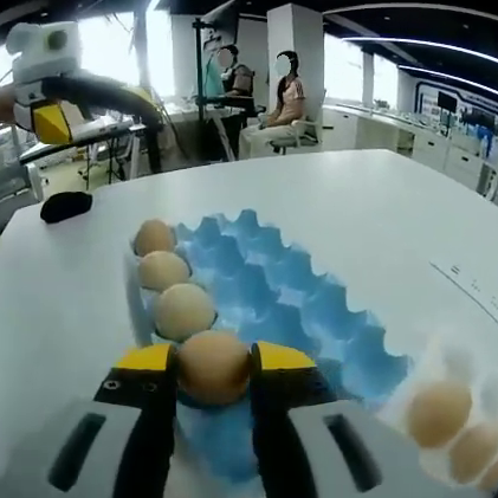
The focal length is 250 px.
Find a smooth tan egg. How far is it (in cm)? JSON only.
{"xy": [154, 237], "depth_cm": 22.5}
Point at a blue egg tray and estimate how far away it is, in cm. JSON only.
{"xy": [266, 291], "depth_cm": 17.7}
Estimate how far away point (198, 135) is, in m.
1.97
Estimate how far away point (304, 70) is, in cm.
339.2
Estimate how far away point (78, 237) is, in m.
0.31
